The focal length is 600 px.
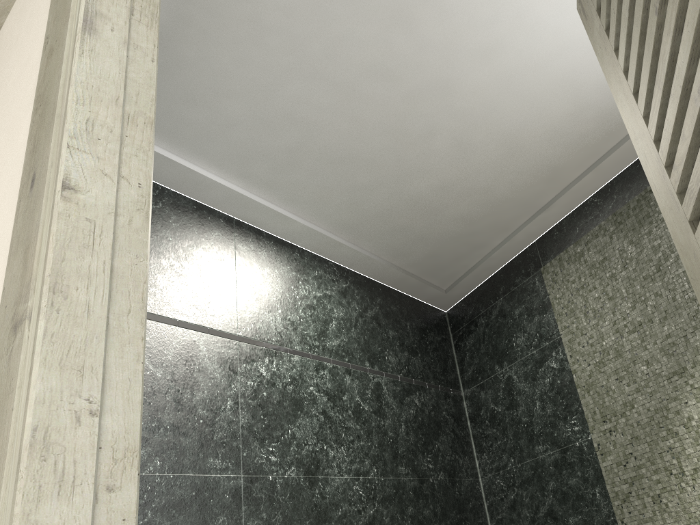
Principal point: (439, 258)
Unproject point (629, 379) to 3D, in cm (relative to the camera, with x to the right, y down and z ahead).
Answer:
(92, 59, 291)

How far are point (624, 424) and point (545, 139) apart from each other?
1424 millimetres

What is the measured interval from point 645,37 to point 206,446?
6.53 ft

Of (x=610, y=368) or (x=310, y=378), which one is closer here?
(x=310, y=378)

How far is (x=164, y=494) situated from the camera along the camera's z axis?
78.6 inches

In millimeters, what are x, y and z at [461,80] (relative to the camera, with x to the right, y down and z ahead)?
(88, -695, 2336)

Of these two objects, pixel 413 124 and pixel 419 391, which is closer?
pixel 413 124

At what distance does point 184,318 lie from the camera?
2345 millimetres

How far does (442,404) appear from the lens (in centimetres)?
379

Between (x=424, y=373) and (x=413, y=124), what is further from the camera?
(x=424, y=373)

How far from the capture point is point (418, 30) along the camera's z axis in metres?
2.08

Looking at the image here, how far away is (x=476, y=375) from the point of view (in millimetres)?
3968

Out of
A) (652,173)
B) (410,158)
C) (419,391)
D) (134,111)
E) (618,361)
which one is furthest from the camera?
(419,391)

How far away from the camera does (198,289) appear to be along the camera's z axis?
8.09ft

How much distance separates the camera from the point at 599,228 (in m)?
3.17

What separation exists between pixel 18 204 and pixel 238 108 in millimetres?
1335

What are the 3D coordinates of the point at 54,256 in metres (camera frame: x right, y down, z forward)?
(-0.55, 0.00, 0.85)

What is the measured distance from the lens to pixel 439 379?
153 inches

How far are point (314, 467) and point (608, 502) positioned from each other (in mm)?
1450

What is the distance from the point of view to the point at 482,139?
2.69 metres

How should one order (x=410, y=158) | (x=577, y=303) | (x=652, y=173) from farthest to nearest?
(x=577, y=303) → (x=410, y=158) → (x=652, y=173)

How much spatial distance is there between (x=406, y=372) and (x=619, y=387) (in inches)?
49.4

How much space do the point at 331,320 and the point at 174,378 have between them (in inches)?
40.6
